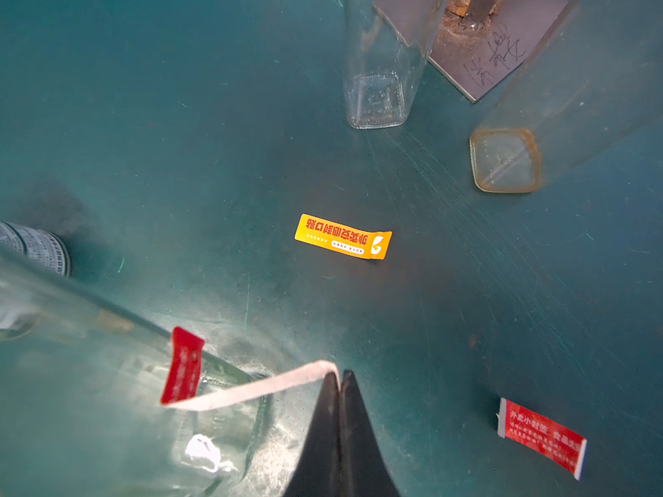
In this image, the depth of the red label at pixel (541, 437) is roughly 18.9 centimeters.
The orange label at pixel (342, 237) is at a depth of 22.7 centimeters.
Seen from the camera, the spot at pixel (627, 235) lies at a depth of 22.1 centimeters.
The real-world distance between the red label at pixel (541, 437) and the orange label at pixel (342, 237) is approximately 18.4 centimeters.
Looking through the camera, the spot at pixel (299, 392) is about 20.7 centimeters away.
By my estimate, the spot at pixel (233, 63) is 26.6 centimeters from the camera.
From the viewpoint of this photo, the spot at pixel (607, 123) is 14.6 centimeters away.
